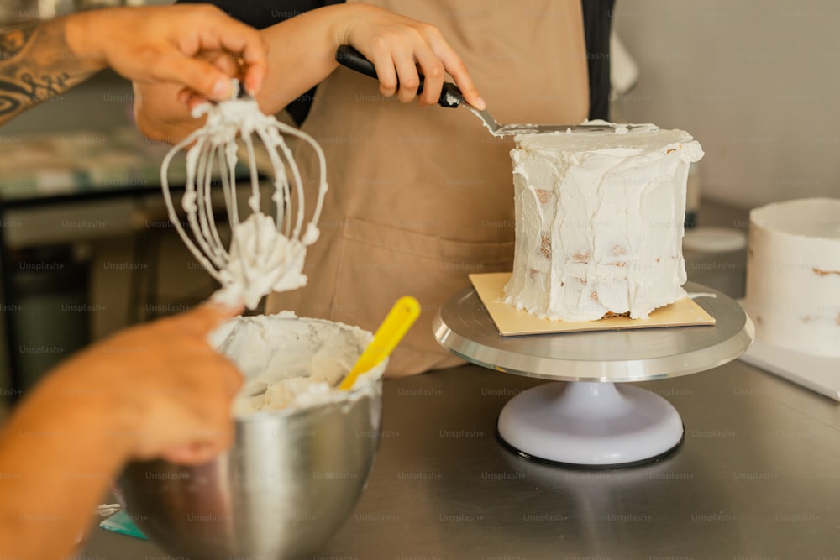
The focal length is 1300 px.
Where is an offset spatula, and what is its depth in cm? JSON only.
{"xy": [456, 100], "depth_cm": 132.6}
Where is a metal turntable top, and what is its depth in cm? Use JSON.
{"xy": [596, 345], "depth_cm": 120.2}
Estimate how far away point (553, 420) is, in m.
1.280
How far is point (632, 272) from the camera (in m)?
1.241
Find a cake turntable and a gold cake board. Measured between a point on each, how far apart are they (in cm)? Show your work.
Cake turntable: at (594, 380), depth ≈ 115.2 cm
Gold cake board: at (547, 326), depth ≈ 124.4 cm
Offset in the image plane ≈ 5.6 cm
Depth offset = 124.4 - 115.2 = 9.2 cm
Distance = √(offset in the image plane² + depth offset²) = √(5.6² + 9.2²) = 10.8 cm
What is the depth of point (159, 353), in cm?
91.5
